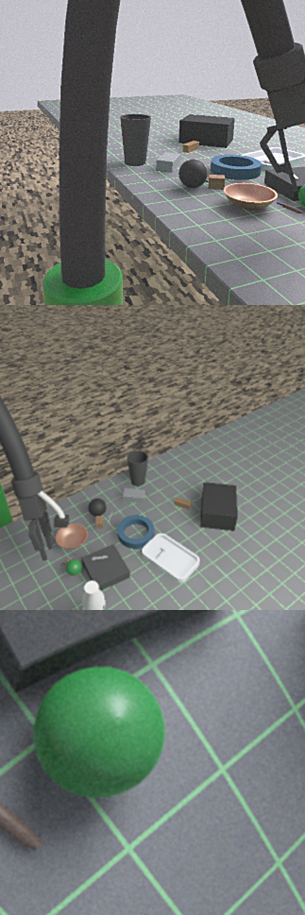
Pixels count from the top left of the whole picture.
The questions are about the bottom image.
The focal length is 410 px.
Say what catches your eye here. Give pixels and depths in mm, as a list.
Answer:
- ball (99, 732): 113 mm

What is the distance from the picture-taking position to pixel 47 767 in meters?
0.123

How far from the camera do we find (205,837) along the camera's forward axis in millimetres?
170

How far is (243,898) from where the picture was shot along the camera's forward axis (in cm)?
17.5

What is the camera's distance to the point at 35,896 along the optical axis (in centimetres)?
14.2
